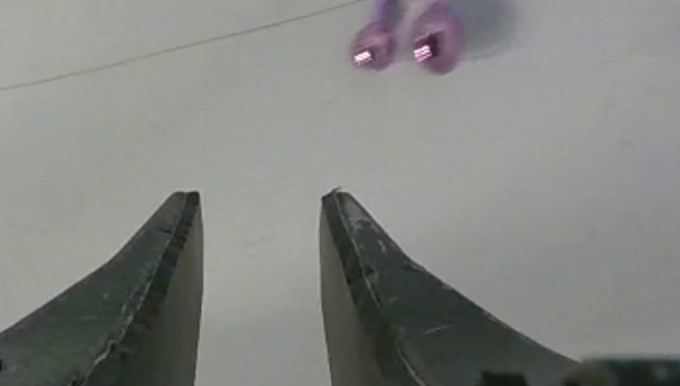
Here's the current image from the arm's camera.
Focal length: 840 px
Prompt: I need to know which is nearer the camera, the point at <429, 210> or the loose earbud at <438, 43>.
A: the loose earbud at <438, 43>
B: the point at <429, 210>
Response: A

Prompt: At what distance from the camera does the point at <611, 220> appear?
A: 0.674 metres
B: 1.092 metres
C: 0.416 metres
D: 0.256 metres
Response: D

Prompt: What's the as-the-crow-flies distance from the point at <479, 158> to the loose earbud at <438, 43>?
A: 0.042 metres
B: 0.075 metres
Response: A

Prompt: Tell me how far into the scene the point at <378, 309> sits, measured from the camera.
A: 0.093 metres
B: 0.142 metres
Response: A

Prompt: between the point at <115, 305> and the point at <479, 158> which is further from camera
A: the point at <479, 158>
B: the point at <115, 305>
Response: A

